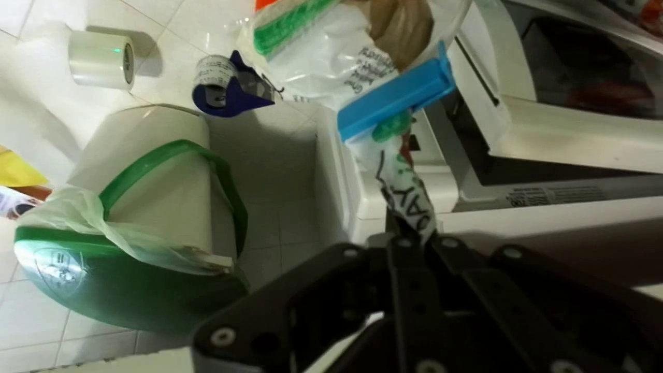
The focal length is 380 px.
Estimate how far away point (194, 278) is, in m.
0.390
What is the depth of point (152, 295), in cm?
40.7
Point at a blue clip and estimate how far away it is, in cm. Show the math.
Location: (427, 83)
Edges: (341, 138), (449, 64)
Size in the image = sqrt((449 - 341)**2 + (138 - 64)**2) = 131 px
Real size ~ 4.5 cm
Distance = focal length * real size / size in the image = 380 * 4.5 / 131 = 13.1 cm
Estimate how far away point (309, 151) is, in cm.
60.5
